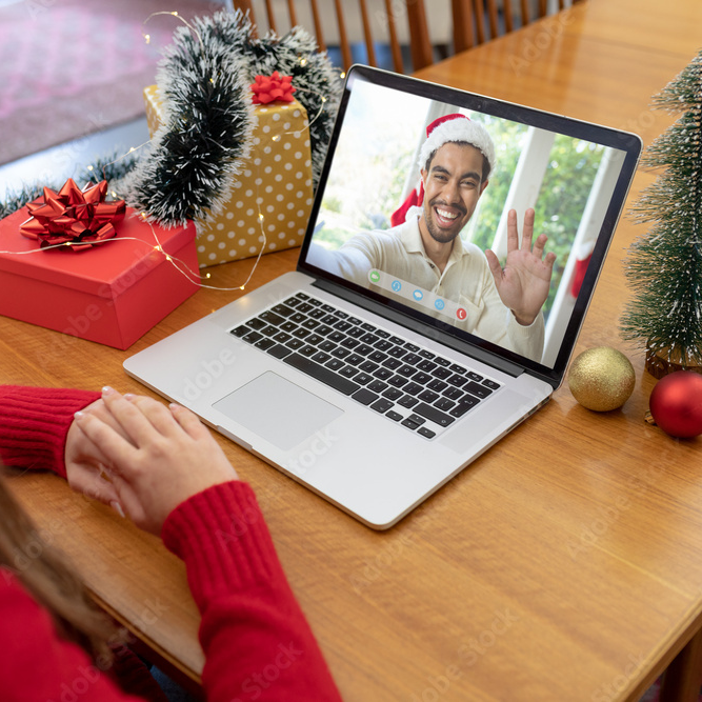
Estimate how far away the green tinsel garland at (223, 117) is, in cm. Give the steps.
Endpoints: (238, 12), (160, 224)
Real size ≈ 26.4 cm
Apparent size = √((238 − 160)² + (224 − 12)²) = 226 px
Focal length ≈ 770 px
Distance from the camera = focal length × real size ÷ apparent size = 770 × 26.4 ÷ 226 = 89.9 cm
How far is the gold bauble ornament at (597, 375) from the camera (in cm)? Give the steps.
Endpoints: (567, 379), (635, 379)
Real size ≈ 6.5 cm
Apparent size = 635 − 567 = 68 px
Distance from the camera = focal length × real size ÷ apparent size = 770 × 6.5 ÷ 68 = 73.6 cm
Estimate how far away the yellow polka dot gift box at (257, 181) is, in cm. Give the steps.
Endpoints: (144, 89), (301, 243)
Real size ≈ 27.8 cm
Apparent size = √((301 − 144)² + (243 − 89)²) = 220 px
Distance from the camera = focal length × real size ÷ apparent size = 770 × 27.8 ÷ 220 = 97.3 cm
